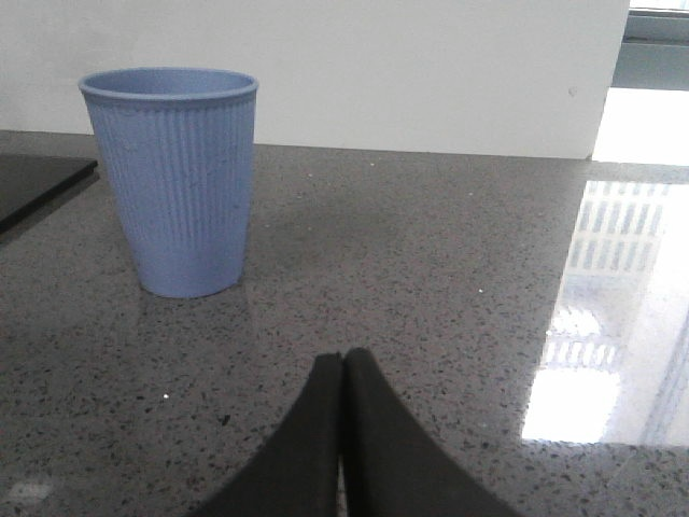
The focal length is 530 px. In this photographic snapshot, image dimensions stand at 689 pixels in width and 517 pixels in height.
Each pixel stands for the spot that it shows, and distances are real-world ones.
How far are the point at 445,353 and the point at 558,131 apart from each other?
377mm

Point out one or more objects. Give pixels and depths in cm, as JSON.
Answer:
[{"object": "light blue ribbed cup", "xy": [171, 178], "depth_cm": 24.1}]

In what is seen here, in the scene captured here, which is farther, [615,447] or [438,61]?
[438,61]

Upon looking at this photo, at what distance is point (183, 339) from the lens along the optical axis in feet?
0.820

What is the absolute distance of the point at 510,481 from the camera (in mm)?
186

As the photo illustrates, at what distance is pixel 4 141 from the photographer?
1.714 feet

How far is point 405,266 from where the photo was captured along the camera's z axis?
327 mm

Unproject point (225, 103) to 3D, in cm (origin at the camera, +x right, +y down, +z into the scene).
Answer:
(-5.5, -6.4, 23.6)

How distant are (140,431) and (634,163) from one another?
521mm

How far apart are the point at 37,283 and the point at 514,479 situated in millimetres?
258

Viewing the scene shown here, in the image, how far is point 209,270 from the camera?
0.276 m

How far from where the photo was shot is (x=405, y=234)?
37.2 centimetres

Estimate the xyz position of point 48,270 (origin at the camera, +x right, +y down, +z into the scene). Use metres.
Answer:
(-0.171, 0.014, 0.304)

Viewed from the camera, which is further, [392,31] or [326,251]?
[392,31]

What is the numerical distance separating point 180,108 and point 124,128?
0.027 metres

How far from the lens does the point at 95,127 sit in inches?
9.53

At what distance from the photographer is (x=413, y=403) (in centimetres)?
21.9

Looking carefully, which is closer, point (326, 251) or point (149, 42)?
point (326, 251)
